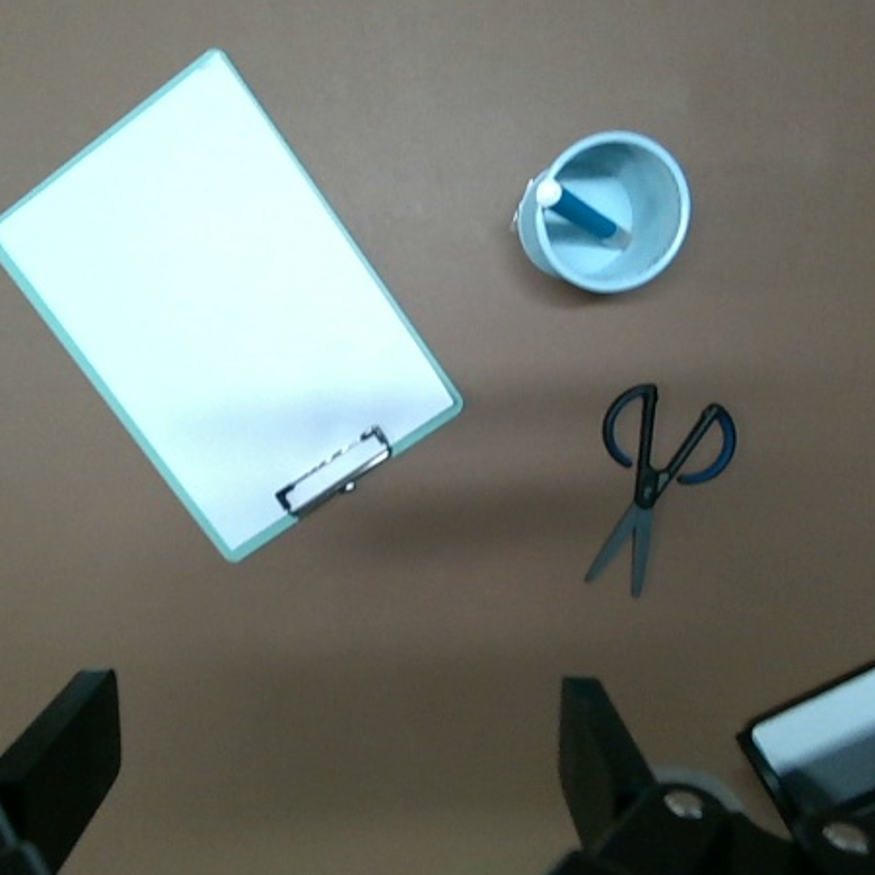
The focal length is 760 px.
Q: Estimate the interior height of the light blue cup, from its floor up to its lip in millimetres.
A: 91 mm
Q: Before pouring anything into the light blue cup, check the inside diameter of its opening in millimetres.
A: 83 mm
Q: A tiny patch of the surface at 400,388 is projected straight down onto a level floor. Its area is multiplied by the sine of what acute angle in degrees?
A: 89°
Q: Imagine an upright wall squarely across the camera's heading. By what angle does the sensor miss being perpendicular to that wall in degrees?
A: 12°
